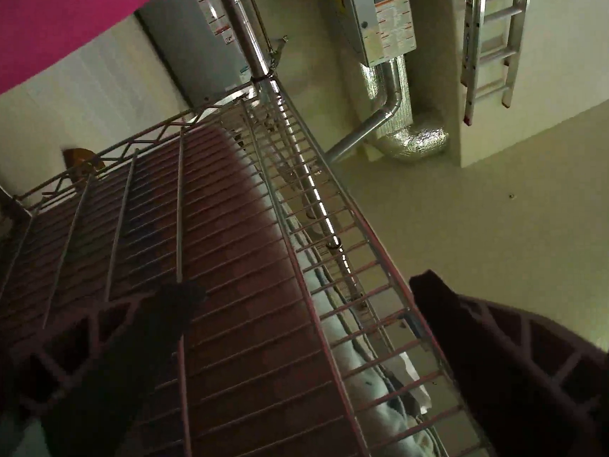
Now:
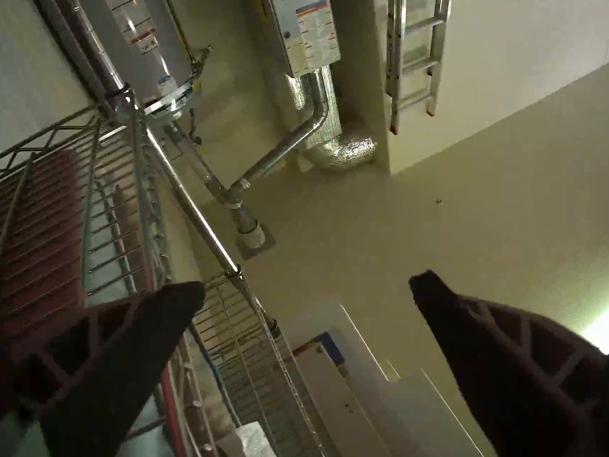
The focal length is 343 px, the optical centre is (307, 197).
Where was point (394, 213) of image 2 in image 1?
[464, 206]
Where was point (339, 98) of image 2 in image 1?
[412, 87]
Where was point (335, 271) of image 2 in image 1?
[401, 261]
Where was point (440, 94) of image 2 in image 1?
[516, 85]
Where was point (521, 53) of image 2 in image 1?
[599, 45]
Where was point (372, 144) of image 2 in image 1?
[443, 135]
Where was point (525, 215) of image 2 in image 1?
[600, 213]
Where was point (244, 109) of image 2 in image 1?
[315, 98]
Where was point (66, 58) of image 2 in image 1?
[154, 48]
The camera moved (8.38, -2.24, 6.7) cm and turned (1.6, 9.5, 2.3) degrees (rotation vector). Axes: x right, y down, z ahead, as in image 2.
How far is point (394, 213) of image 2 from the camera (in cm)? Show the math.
Same point in image 1: (464, 206)
Lens distortion: small
With the camera's turn undone = (464, 206) rotated by (-1.6, -9.5, -2.3) degrees = (400, 210)
Parallax in x = 400 − 394 = 6 px, too small to triangulate
Depth ≈ 268.6 cm
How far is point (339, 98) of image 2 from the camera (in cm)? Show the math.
Same point in image 1: (412, 87)
Lens distortion: small
With the camera's turn undone = (412, 87) rotated by (-1.6, -9.5, -2.3) degrees = (348, 98)
Parallax in x = 348 − 339 = 9 px, too small to triangulate
Depth ≈ 308.0 cm
